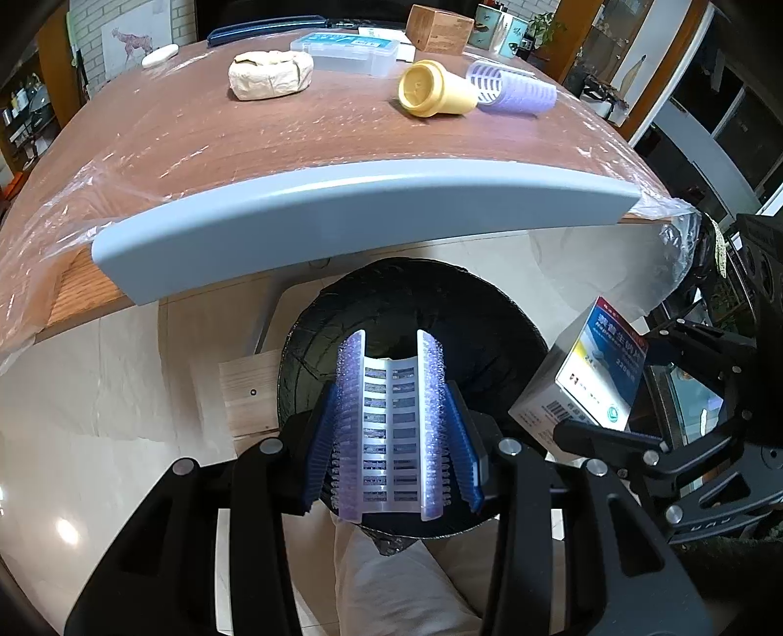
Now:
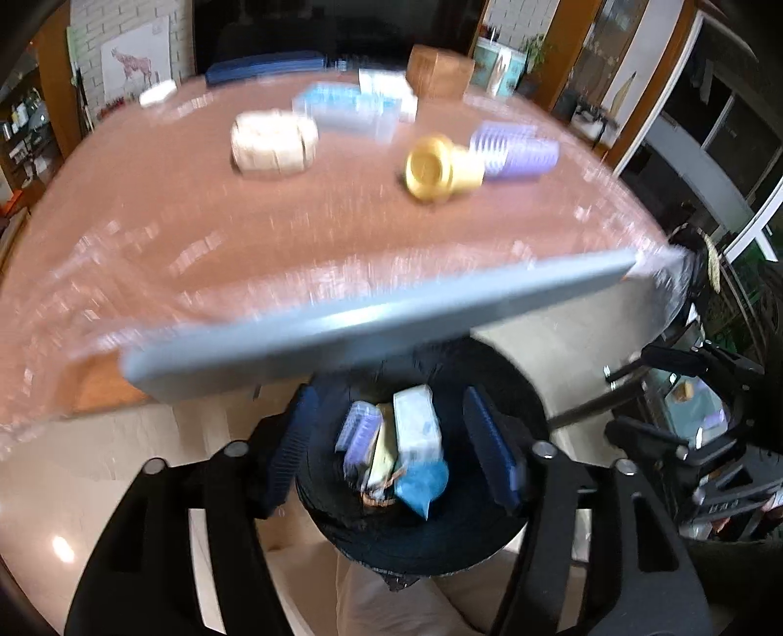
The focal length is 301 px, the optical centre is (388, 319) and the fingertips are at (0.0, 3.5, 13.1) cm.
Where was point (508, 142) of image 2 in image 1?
[503, 73]
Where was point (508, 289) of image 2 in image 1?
[494, 179]
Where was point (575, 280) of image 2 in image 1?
[571, 188]
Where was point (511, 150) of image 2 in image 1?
[506, 79]
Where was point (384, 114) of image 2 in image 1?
[380, 50]
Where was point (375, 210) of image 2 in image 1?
[366, 123]
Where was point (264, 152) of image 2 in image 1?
[259, 77]
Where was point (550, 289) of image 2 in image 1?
[542, 188]
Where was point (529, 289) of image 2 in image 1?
[518, 184]
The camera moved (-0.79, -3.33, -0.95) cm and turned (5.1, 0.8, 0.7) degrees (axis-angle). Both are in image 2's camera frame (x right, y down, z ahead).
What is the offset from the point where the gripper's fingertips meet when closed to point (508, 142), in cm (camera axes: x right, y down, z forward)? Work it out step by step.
In image 1: (503, 73)
Lens distortion: too large to triangulate
Depth: about 16.6 cm
Right of the camera: about 8.1 cm
Down from the camera: about -11.9 cm
From the fingertips = (right, down, depth) - fingertips = (8.1, -11.9, 16.6) - (0.0, 3.5, 13.1) = (8.1, -15.4, 3.5) cm
Between the fingers? no
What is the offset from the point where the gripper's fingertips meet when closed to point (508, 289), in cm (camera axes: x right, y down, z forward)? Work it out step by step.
In image 1: (494, 179)
Lens distortion: too large to triangulate
Depth: about 12.1 cm
Right of the camera: about 5.1 cm
Down from the camera: about -1.3 cm
From the fingertips = (right, down, depth) - fingertips = (5.1, -1.3, 12.1) - (0.0, 3.5, 13.1) = (5.1, -4.8, -1.0) cm
Between the fingers? no
